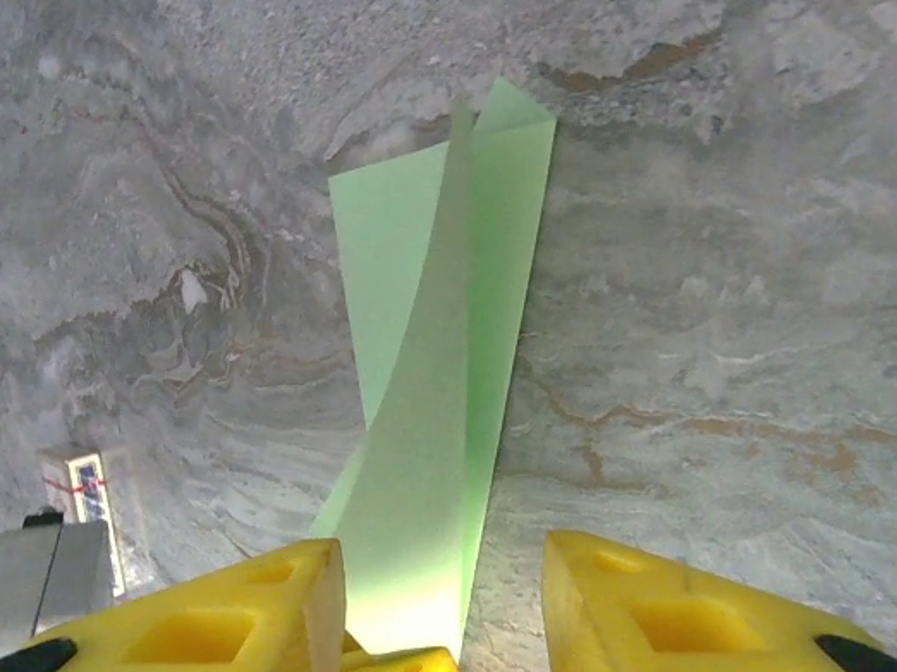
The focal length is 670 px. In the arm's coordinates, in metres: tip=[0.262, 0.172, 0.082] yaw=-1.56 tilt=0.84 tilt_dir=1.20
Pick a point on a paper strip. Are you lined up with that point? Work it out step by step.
Paper strip: pixel (444, 348)
Going straight down, the gripper lands at: (676, 442)
Error right in the picture ≈ -0.062 m
Error up in the picture ≈ 0.013 m
Picture right, in the arm's axes = (cos(yaw), sin(yaw)) = (cos(-1.56), sin(-1.56)) = (0.011, -1.000)
Picture up, in the arm's axes = (-sin(yaw), cos(yaw)) = (1.000, 0.011)
Move = error right * picture right + error up * picture up = -0.062 * (0.011, -1.000) + 0.013 * (1.000, 0.011) = (0.012, 0.062) m
Goal = tip + move = (0.262, 0.172) + (0.012, 0.062) = (0.274, 0.234) m
Distance to move = sqrt(0.012^2 + 0.062^2) = 0.063 m
Lined up (within 0.02 m)? 0.063 >= 0.02, so no
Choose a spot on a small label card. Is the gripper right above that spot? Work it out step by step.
Small label card: pixel (91, 485)
Going straight down, the gripper lands at: (676, 442)
Error right in the picture ≈ -0.351 m
Error up in the picture ≈ -0.108 m
Picture right, in the arm's axes = (cos(yaw), sin(yaw)) = (cos(-1.56), sin(-1.56)) = (0.011, -1.000)
Picture up, in the arm's axes = (-sin(yaw), cos(yaw)) = (1.000, 0.011)
Move = error right * picture right + error up * picture up = -0.351 * (0.011, -1.000) + (-0.108) * (1.000, 0.011) = (-0.112, 0.350) m
Goal = tip + move = (0.262, 0.172) + (-0.112, 0.350) = (0.150, 0.522) m
Distance to move = sqrt((-0.112)^2 + 0.350^2) = 0.367 m
Lined up (within 0.02 m)? 0.367 >= 0.02, so no
